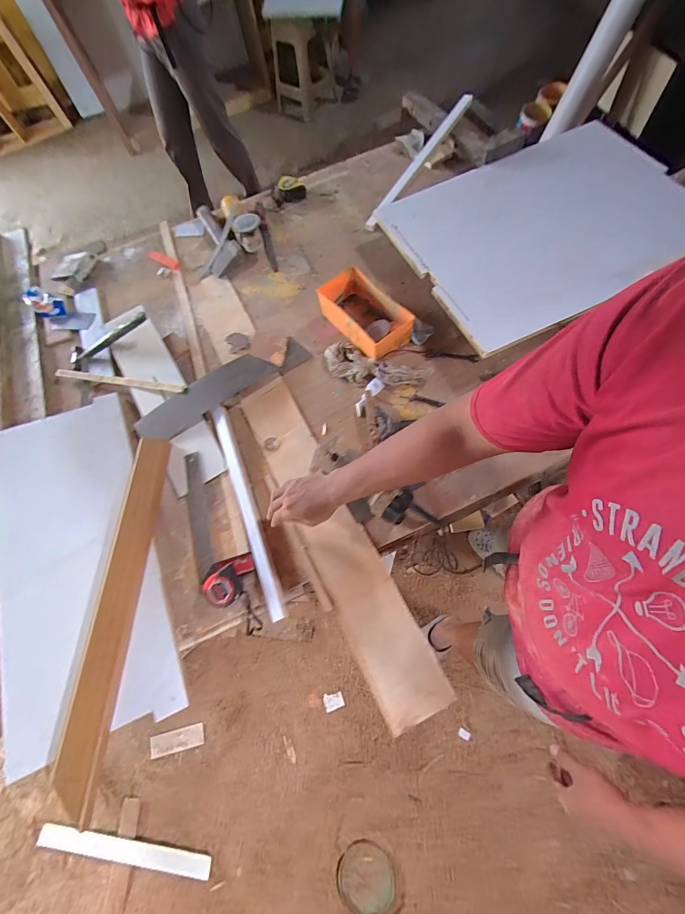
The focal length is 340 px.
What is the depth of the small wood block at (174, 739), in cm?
124.2
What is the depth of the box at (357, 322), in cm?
86.5
